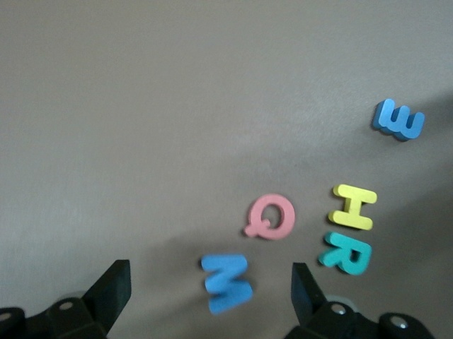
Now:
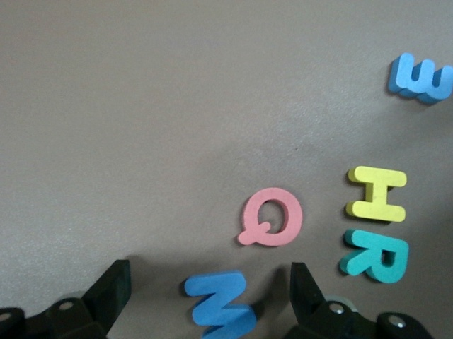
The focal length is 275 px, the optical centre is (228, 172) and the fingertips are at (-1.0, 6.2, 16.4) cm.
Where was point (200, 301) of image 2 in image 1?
[211, 275]
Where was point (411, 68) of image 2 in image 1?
[392, 111]
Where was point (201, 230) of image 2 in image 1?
[215, 221]
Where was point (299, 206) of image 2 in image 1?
[293, 210]
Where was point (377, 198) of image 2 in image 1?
[353, 210]
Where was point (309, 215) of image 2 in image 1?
[300, 217]
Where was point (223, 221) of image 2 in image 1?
[233, 215]
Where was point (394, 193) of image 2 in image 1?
[366, 208]
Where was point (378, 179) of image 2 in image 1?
[355, 196]
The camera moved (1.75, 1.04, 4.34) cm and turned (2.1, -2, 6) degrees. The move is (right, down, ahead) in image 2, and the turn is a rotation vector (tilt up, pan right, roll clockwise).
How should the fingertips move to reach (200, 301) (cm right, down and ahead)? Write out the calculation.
In image 1: (211, 275)
Lens distortion: small
Corrected for the turn = (211, 275) rotated by (-2.1, 2, -6) degrees = (232, 287)
Disparity in x = 232 - 200 = 32 px
Pixels from centre = 232 - 228 = 4 px
Depth = (focal length × move right - pixels from centre × move ahead) / disparity = (275 × 1.75 - 4 × 4.34) / 32 = (481.25 - 17.36) / 32 = 463.89 / 32 = 14.5 cm
Right of the camera = (x - centre x) × depth / focal length = (200 - 228) × 14.5 / 275 = -1.5 cm
Down from the camera = (y - centre y) × depth / focal length = (301 - 172) × 14.5 / 275 = 6.8 cm
Offset = (right, down, depth) - fingertips = (-1.5, 6.8, 14.5) - (-1.0, 6.2, 16.4) = (-0.5, 0.6, -1.9) cm
Would closing now pinch that exact spot? yes
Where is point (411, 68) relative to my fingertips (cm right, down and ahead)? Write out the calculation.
In image 1: (392, 111)
Lens distortion: small
Corrected for the turn = (392, 111) rotated by (-2.1, 2, -6) degrees = (397, 103)
Disparity in y = 103 - 68 = 35 px
Pixels from centre = 103 - 172 = -69 px
Depth = (focal length × move down - pixels from centre × move ahead) / disparity = (275 × 1.04 - (-69) × 4.34) / 35 = (286 - (-299.46)) / 35 = 585.46 / 35 = 16.7 cm
Right of the camera = (x - centre x) × depth / focal length = (411 - 228) × 16.7 / 275 = 11.1 cm
Down from the camera = (y - centre y) × depth / focal length = (68 - 172) × 16.7 / 275 = -6.3 cm
Offset = (right, down, depth) - fingertips = (11.1, -6.3, 16.7) - (-1.0, 6.2, 16.4) = (12.1, -12.5, 0.3) cm
Would closing now pinch that exact spot? no
